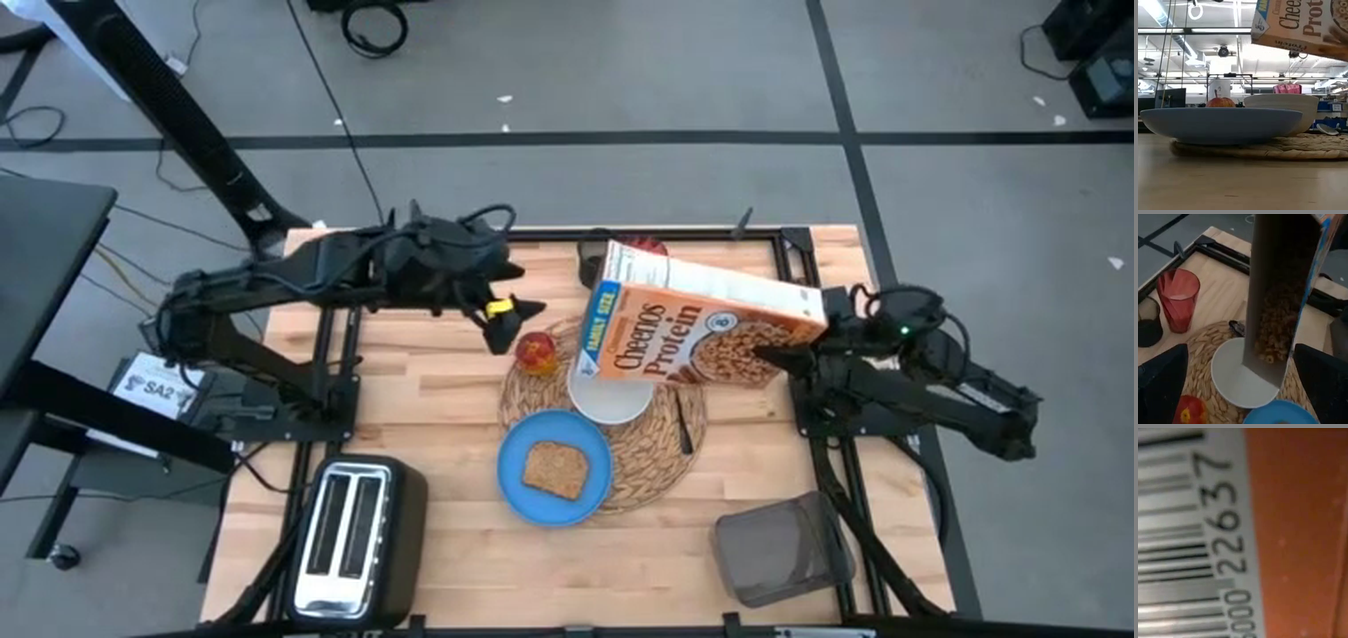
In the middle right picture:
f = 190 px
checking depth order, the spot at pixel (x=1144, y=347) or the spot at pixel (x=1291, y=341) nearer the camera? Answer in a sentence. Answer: Between the spot at pixel (x=1144, y=347) and the spot at pixel (x=1291, y=341), the one that comes first in depth is the spot at pixel (x=1291, y=341).
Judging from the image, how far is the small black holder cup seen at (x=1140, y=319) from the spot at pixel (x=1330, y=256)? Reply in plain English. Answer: Straight-line distance, the small black holder cup seen at (x=1140, y=319) to the spot at pixel (x=1330, y=256): 2615 mm.
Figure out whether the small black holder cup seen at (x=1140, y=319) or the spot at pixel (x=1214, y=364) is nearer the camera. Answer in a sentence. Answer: Comparing how far the spot at pixel (x=1214, y=364) and the small black holder cup seen at (x=1140, y=319) are from the camera, the nearer is the spot at pixel (x=1214, y=364).
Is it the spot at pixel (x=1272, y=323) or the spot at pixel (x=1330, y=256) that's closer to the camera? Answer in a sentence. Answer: In this photo, of the spot at pixel (x=1272, y=323) and the spot at pixel (x=1330, y=256), the one closer to the camera is the spot at pixel (x=1272, y=323).
